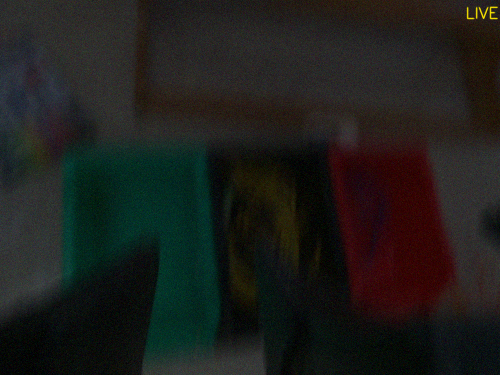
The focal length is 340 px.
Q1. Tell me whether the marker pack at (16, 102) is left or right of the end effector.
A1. Left.

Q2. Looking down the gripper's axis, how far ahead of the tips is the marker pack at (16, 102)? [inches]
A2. Approximately 8.5 inches.

